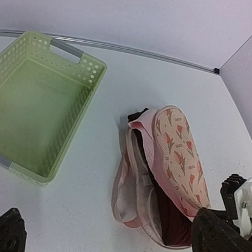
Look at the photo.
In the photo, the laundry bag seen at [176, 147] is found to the right of the gripper.
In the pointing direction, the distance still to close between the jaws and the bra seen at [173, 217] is 16.7 cm.
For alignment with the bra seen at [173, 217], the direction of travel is right.
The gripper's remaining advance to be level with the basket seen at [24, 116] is 29.8 cm.
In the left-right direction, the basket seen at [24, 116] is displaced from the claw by 17.4 cm to the left.
